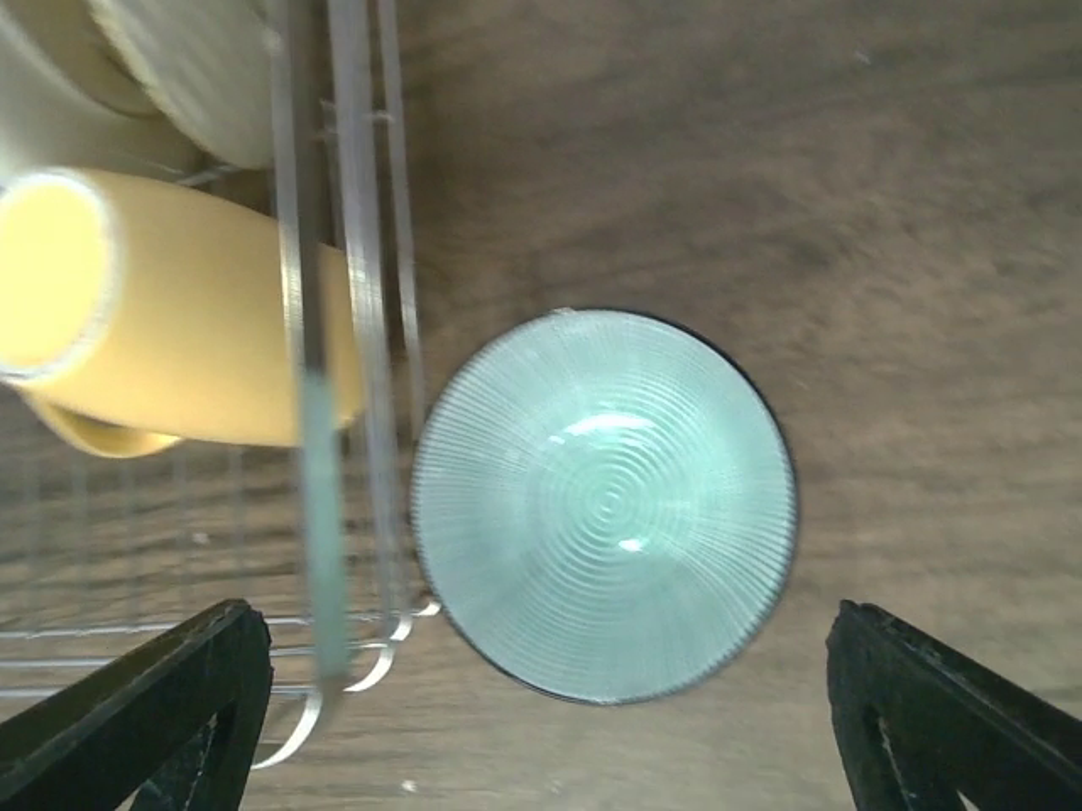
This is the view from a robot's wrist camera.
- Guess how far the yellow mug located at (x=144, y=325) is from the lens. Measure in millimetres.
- roughly 164 mm
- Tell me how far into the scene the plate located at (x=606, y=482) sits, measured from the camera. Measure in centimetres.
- roughly 22.6 cm
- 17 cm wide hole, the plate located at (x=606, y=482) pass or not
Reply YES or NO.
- YES
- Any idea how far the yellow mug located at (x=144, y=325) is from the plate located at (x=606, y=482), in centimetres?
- roughly 14.5 cm
